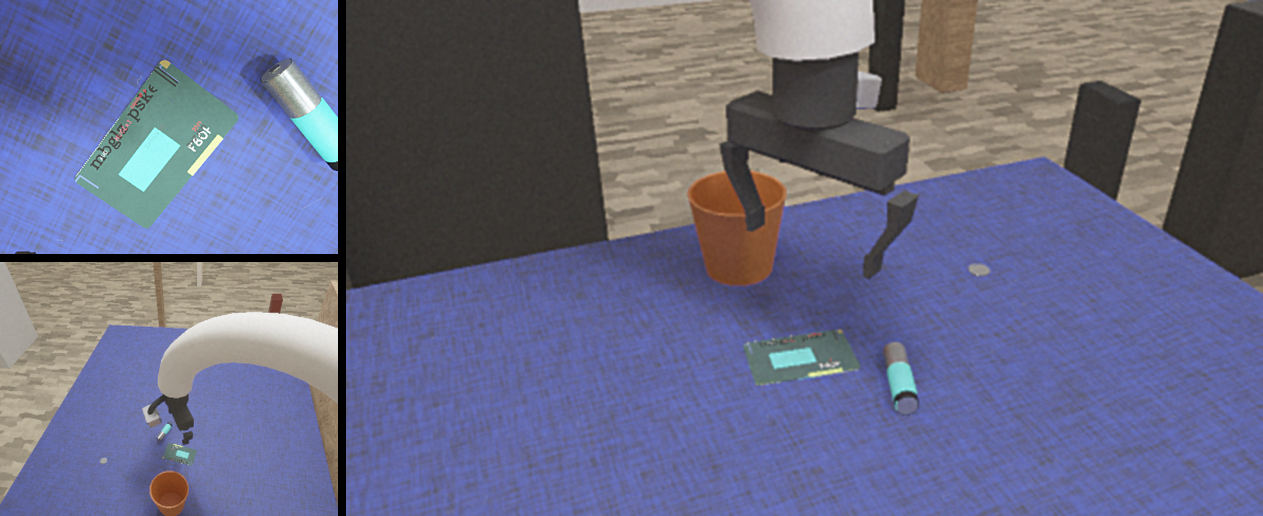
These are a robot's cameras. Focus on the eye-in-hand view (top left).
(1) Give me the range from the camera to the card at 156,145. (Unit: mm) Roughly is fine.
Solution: ~202mm.
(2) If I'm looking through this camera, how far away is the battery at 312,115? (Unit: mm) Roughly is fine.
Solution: ~189mm.
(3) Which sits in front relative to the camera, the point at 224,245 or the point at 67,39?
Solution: The point at 67,39.
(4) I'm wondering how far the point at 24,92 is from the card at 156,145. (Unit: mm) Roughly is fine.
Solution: ~78mm.
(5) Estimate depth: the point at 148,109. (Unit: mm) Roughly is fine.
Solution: ~197mm.
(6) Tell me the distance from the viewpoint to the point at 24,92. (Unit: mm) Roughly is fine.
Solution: ~188mm.
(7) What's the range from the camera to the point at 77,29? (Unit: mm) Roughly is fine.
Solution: ~183mm.
